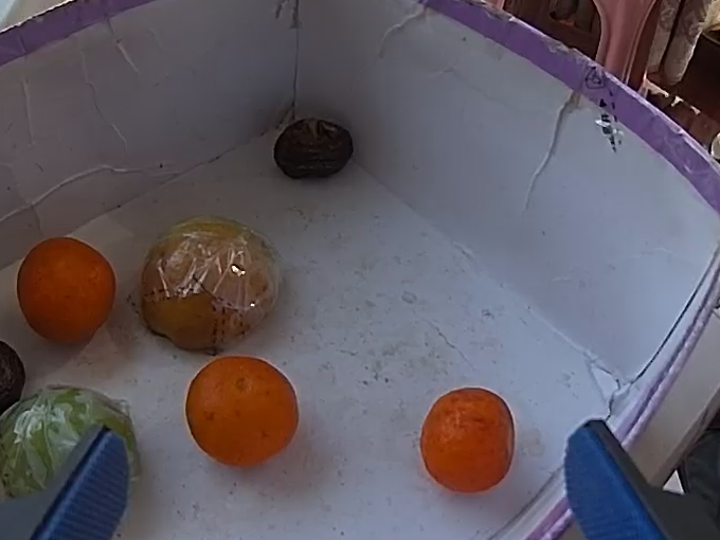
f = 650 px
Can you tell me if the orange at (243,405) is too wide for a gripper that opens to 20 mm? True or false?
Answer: true
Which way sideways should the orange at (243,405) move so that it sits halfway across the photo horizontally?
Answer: right
